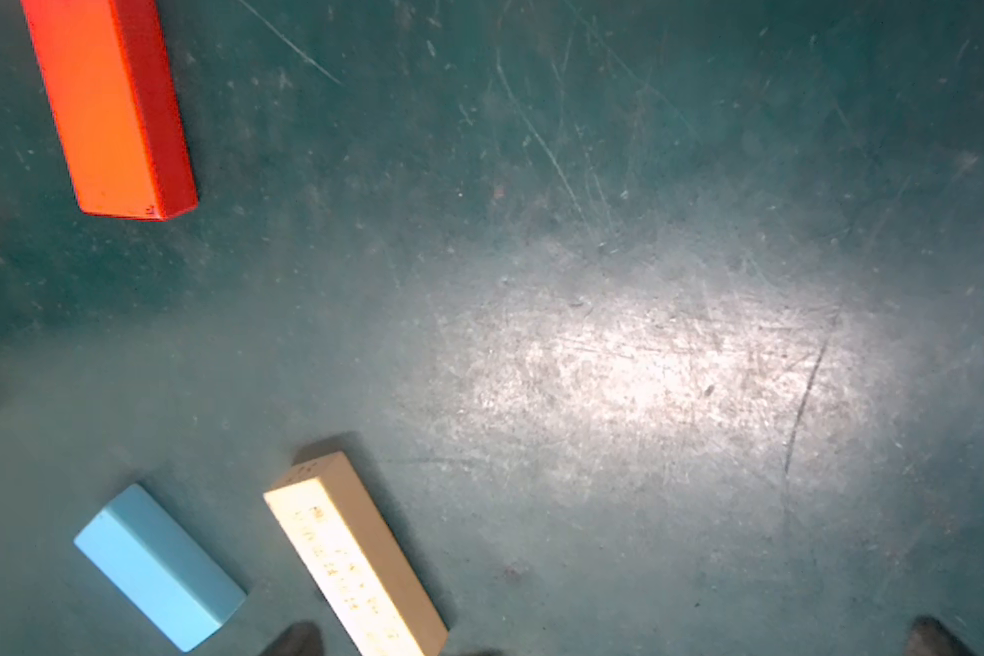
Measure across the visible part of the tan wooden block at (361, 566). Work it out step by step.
Real size ≈ 2.9 cm
Edge pixels: (322, 590), (398, 545)
Size in the image = √((398 − 322)² + (590 − 545)²) = 88 px
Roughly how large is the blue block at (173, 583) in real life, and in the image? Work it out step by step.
Real size ≈ 5.8 cm
Edge pixels: (102, 510), (217, 628)
Size in the image = √((217 − 102)² + (628 − 510)²) = 165 px
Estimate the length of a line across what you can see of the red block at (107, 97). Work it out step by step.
Real size ≈ 3.4 cm
Edge pixels: (52, 111), (171, 81)
Size in the image = √((171 − 52)² + (111 − 81)²) = 123 px
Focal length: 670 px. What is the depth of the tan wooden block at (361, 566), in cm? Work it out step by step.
Distance from the camera = focal length × real size ÷ size in the image = 670 × 2.9 ÷ 88 = 22.1 cm
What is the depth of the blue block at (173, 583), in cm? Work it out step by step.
Distance from the camera = focal length × real size ÷ size in the image = 670 × 5.8 ÷ 165 = 23.6 cm
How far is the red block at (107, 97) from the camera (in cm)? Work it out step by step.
Distance from the camera = focal length × real size ÷ size in the image = 670 × 3.4 ÷ 123 = 18.5 cm
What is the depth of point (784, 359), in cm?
17.9
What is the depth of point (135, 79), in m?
0.180
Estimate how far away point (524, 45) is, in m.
0.166
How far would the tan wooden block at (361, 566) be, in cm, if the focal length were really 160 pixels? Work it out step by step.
Distance from the camera = focal length × real size ÷ size in the image = 160 × 2.9 ÷ 88 = 5.3 cm
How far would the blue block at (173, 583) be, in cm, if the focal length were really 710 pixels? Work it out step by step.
Distance from the camera = focal length × real size ÷ size in the image = 710 × 5.8 ÷ 165 = 25.0 cm
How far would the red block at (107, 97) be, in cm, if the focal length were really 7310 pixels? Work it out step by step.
Distance from the camera = focal length × real size ÷ size in the image = 7310 × 3.4 ÷ 123 = 202.1 cm
